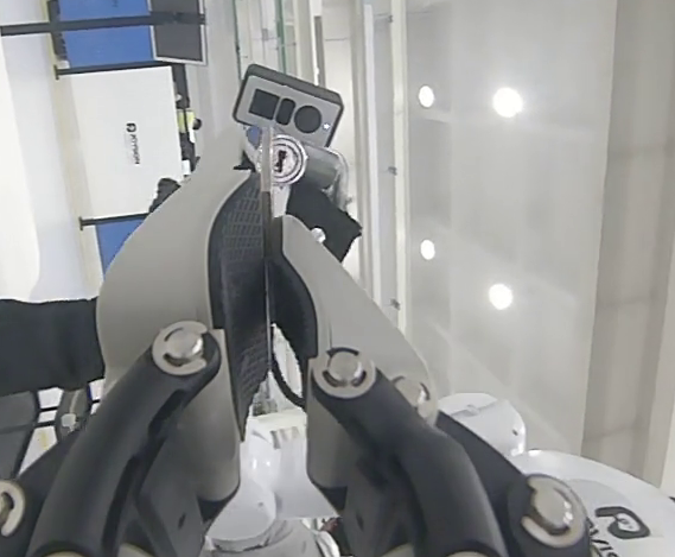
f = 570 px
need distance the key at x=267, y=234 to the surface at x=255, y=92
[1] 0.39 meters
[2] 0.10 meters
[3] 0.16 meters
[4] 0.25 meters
4
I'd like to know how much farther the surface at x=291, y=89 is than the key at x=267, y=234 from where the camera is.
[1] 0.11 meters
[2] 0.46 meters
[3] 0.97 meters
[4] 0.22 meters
4
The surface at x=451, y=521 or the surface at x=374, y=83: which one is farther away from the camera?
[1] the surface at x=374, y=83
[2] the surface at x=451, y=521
1
